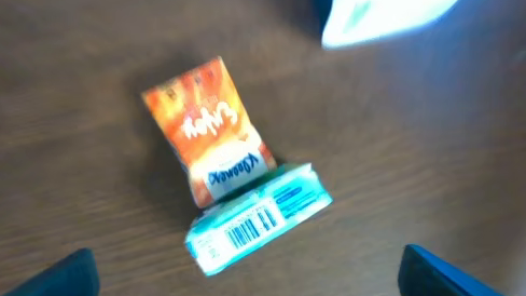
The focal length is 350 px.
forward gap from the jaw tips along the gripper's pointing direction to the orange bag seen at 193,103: 0.123 meters
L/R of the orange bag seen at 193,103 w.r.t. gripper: Left
